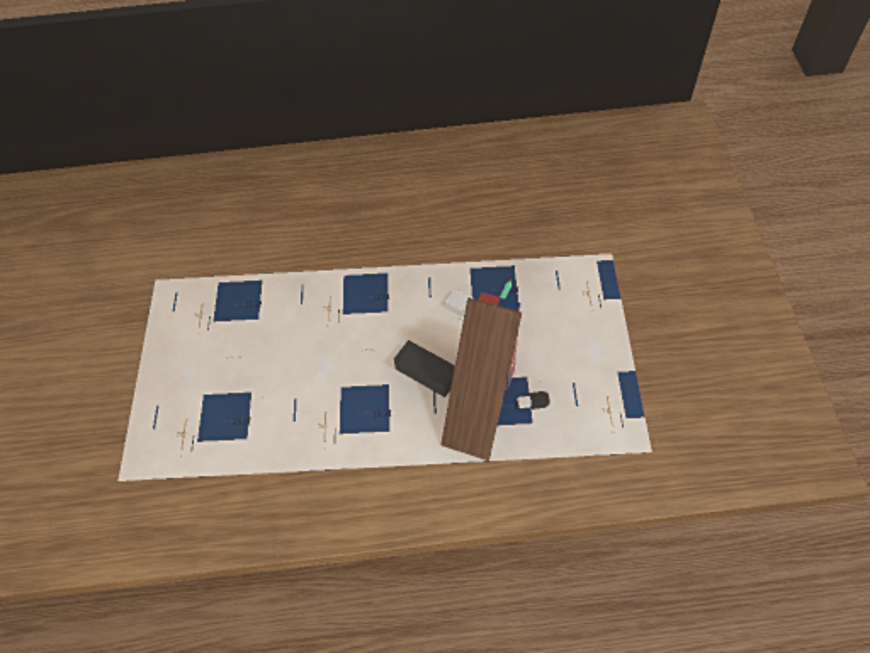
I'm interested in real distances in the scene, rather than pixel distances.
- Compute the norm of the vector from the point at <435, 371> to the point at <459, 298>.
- About 12.5 centimeters
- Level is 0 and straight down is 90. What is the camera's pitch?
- About 58 deg
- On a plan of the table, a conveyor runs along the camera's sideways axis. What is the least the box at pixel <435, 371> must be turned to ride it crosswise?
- About 53 deg
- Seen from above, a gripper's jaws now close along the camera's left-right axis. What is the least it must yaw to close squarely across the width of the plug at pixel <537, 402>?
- About 86 deg
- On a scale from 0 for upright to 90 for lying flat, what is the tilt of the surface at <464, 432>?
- About 31 deg
